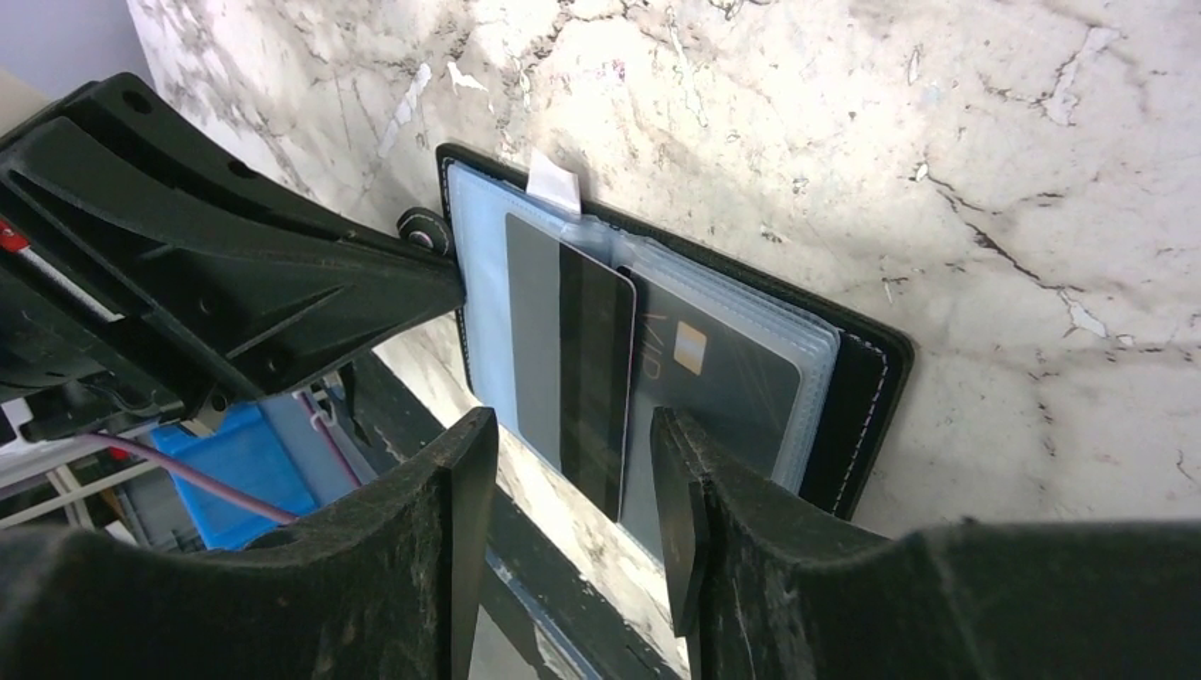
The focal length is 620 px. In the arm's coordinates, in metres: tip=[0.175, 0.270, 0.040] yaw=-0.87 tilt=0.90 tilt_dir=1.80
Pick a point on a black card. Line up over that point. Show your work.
Black card: at (572, 296)
Going straight down, the gripper lands at: (629, 392)
Error right in the picture: about -0.021 m
Error up in the picture: about 0.020 m
Picture right, in the arm's axes = (cos(yaw), sin(yaw)) = (cos(-0.87), sin(-0.87)) = (0.645, -0.764)
Picture up, in the arm's axes = (-sin(yaw), cos(yaw)) = (0.764, 0.645)
Move = error right * picture right + error up * picture up = -0.021 * (0.645, -0.764) + 0.020 * (0.764, 0.645) = (0.002, 0.029) m
Target = tip + move = (0.175, 0.270) + (0.002, 0.029) = (0.177, 0.299) m
Distance to move = sqrt(0.002^2 + 0.029^2) = 0.029 m
Lined up already (within 0.02 m)? 0.029 >= 0.02, so no
